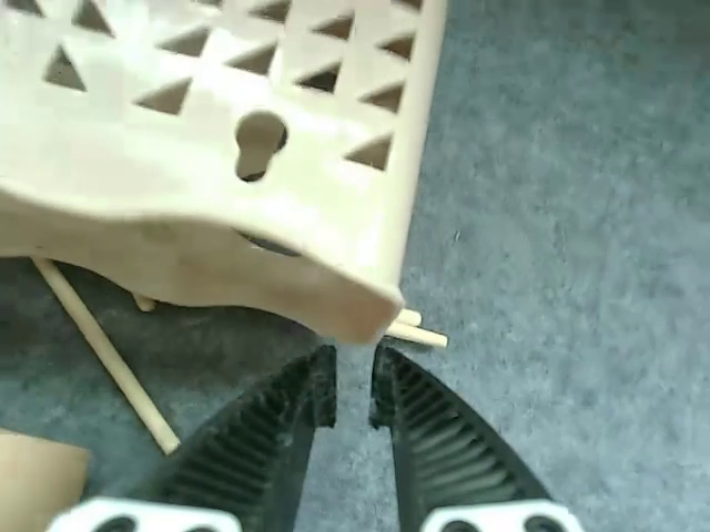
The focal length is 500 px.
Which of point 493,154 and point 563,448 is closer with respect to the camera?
point 563,448

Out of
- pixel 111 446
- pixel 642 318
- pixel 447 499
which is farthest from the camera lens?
pixel 642 318

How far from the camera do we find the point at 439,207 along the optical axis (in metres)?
0.199

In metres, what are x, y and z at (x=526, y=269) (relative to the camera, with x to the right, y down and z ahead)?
(0.062, 0.001, 0.196)

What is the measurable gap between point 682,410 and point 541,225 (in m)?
0.087

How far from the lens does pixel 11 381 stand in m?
0.169

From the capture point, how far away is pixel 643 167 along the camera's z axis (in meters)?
0.212

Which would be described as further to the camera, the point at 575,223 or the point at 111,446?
the point at 575,223

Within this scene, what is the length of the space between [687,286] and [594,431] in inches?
2.82

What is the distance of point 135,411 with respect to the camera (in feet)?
0.557

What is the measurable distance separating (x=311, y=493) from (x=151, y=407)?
0.200ft

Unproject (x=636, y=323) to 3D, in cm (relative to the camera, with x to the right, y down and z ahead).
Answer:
(10.4, 2.2, 19.5)

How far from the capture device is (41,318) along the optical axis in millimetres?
174

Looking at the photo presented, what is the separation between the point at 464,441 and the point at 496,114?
0.514 feet

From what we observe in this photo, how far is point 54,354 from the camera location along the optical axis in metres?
0.172

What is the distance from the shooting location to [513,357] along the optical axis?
0.187 m

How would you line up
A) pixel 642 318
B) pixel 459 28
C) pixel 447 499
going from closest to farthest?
pixel 447 499, pixel 642 318, pixel 459 28

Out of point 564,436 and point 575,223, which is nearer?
point 564,436

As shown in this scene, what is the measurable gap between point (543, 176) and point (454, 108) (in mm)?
47

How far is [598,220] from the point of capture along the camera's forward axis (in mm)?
204

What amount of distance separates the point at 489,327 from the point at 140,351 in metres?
0.126

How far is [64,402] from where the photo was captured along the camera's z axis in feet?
0.553

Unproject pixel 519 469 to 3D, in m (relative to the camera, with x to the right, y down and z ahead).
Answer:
(0.026, 0.035, 0.087)
